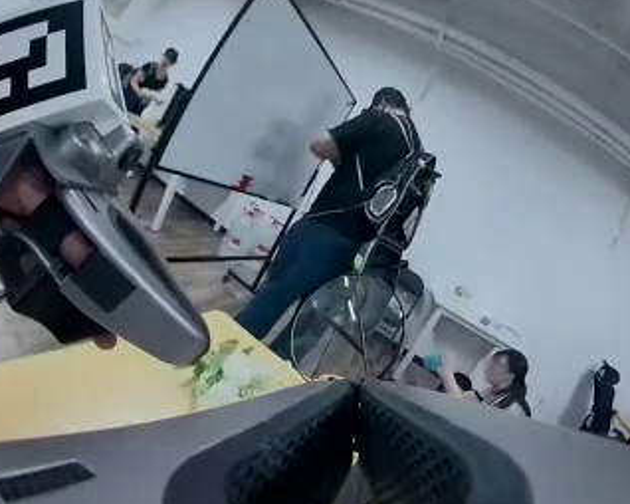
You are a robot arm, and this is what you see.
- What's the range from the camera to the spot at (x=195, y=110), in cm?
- 116.2 cm
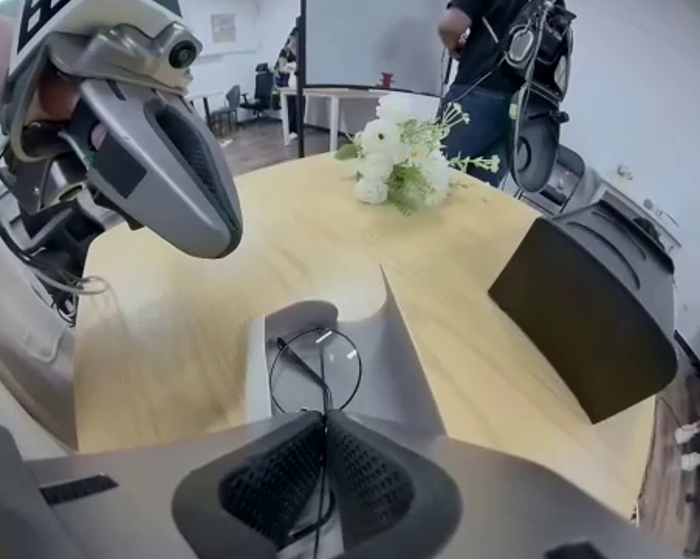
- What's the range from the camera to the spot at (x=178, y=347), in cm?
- 14.3 cm
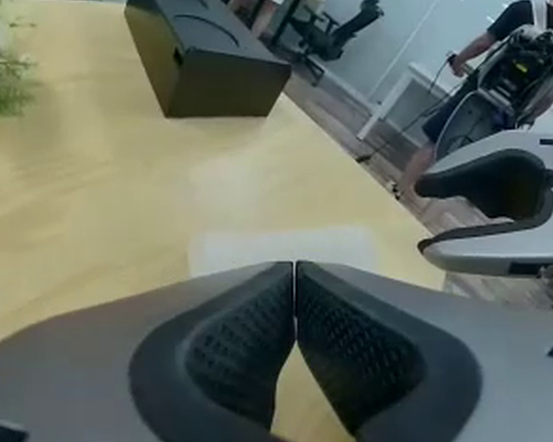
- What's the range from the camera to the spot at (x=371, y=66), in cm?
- 288.1 cm
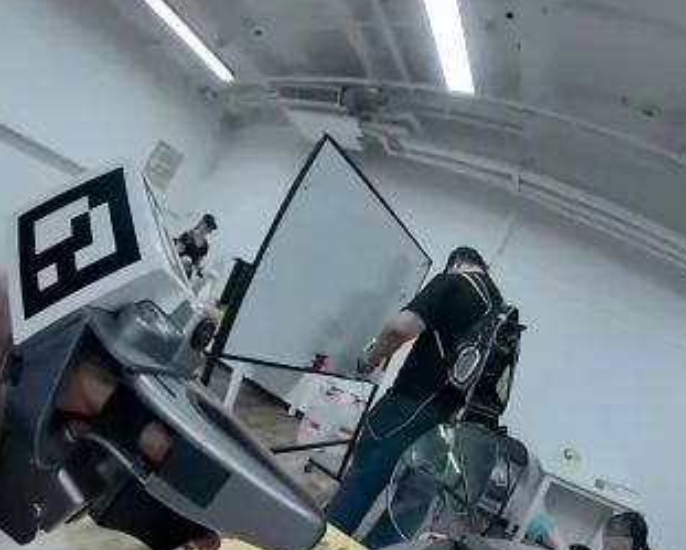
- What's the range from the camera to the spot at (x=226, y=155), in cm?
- 549.6 cm
